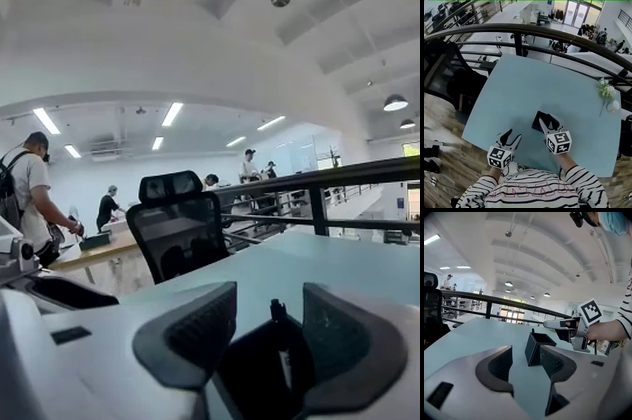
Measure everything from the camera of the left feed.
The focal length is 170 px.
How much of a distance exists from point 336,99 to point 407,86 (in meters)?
2.271

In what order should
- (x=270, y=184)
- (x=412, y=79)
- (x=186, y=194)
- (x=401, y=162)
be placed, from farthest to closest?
(x=412, y=79) → (x=186, y=194) → (x=270, y=184) → (x=401, y=162)

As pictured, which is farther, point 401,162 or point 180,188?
point 180,188

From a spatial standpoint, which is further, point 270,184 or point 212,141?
point 212,141

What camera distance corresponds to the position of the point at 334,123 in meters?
3.390

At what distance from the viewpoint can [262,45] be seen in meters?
2.430

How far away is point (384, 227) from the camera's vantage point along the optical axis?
45.8 centimetres

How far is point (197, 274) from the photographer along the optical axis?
58.4 centimetres

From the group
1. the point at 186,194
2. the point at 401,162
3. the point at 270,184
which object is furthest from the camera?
the point at 186,194

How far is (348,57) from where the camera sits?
7.546ft

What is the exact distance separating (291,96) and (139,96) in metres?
2.672

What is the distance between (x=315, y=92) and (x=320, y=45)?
108.5cm

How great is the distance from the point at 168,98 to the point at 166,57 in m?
0.547

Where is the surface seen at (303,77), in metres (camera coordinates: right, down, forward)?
(1.863, -2.974, 2.878)

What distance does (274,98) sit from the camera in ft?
8.420

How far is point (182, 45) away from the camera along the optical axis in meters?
1.881

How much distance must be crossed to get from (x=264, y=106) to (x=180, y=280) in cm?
285.8

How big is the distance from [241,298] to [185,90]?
7.603 feet

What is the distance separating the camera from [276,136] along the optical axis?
192.18 inches

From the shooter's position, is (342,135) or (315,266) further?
(342,135)

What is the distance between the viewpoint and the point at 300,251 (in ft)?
1.782

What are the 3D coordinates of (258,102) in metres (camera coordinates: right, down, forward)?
(0.693, -1.718, 2.444)

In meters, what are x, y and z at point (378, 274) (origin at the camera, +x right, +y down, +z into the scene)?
(0.379, 0.170, 0.279)
